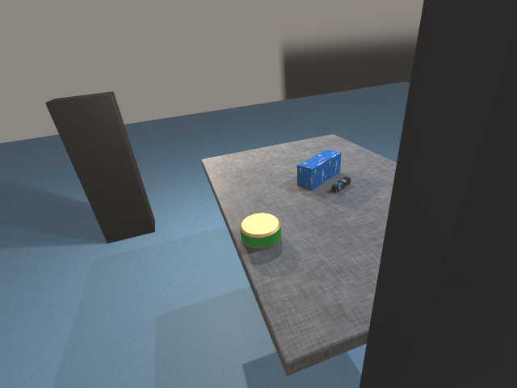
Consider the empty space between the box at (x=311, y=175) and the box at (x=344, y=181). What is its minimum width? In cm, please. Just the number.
4

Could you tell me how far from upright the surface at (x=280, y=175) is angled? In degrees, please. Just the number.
90

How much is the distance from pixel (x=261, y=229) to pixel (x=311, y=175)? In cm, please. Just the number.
25

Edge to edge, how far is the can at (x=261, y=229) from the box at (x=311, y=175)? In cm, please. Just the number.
19

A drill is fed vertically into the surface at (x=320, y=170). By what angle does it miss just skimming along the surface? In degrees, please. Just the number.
1

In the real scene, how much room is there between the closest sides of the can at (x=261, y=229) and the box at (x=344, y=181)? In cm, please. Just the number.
21

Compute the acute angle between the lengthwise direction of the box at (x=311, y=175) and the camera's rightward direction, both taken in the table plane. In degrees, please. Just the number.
45

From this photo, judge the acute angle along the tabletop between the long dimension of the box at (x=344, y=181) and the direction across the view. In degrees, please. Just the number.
45

